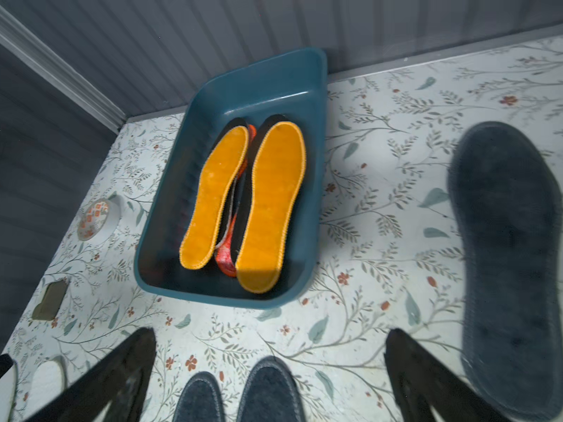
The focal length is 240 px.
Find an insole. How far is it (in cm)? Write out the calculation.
Location: (220, 169)
Endpoints: (188, 268), (235, 126)
Size in the image = √((235 - 188)² + (268 - 126)²) = 150 px
Real size ≈ 23.2 cm
Distance from the camera = focal length · real size / size in the image = 240 · 23.2 / 150 = 37.1 cm
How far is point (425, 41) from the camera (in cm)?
34.1
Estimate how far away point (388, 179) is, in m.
0.296
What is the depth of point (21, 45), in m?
0.524
